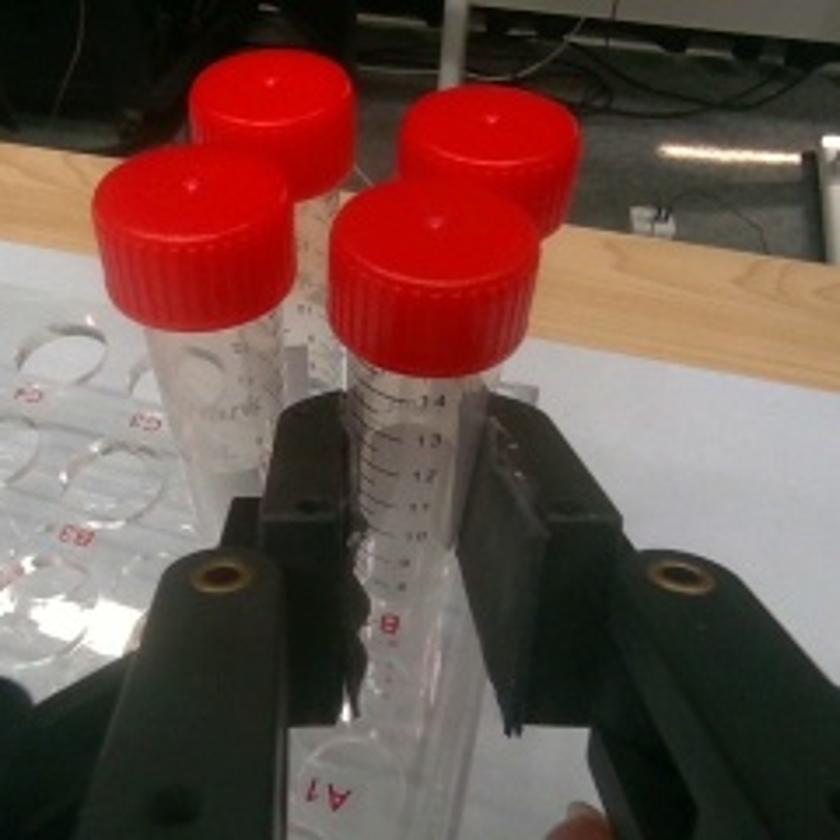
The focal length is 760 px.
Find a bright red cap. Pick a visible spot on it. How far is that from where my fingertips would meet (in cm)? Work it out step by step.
Where the fingertips would meet: at (391, 463), depth ≈ 11.2 cm
Bright red cap: at (432, 253), depth ≈ 5.9 cm
Ahead = object depth - fingertip depth = 5.9 - 11.2 = -5.3 cm
Right of the fingertips ≈ -0.1 cm
Down from the fingertips ≈ -1.9 cm
Straight-line distance = sqrt(ahead^2 + right^2 + down^2) = sqrt((-5.3)^2 + (-0.1)^2 + (-1.9)^2) = 5.6 cm
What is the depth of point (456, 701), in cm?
8.3
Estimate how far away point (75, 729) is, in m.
0.065
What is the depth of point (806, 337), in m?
0.274
